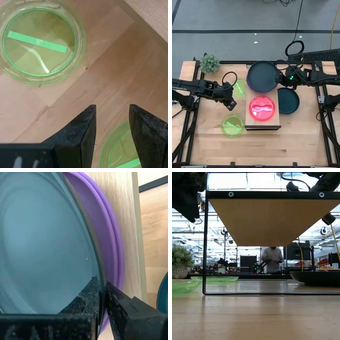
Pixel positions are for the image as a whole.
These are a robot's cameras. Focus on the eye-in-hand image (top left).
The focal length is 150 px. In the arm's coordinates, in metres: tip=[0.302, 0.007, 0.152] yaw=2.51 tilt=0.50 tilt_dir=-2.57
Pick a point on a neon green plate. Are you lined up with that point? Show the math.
Neon green plate: pixel (121, 149)
Going straight down, the gripper lands at: (91, 106)
Gap right in the picture ≈ 0.055 m
Gap up in the picture ≈ -0.075 m
Picture right, in the arm's axes = (cos(yaw), sin(yaw)) = (cos(2.51), sin(2.51)) = (-0.807, 0.590)
Picture up, in the arm's axes = (-sin(yaw), cos(yaw)) = (-0.590, -0.807)
Move = gap right × picture right + gap up × picture up = 0.055 × (-0.807, 0.590) + (-0.075) × (-0.590, -0.807) = (0.000, 0.093) m
Goal = tip + move = (0.302, 0.007) + (0.000, 0.093) = (0.302, 0.100) m
Distance to move = √(0.000² + 0.093²) = 0.093 m
Lined up (within 0.02 m)? 0.093 ≥ 0.02, so no
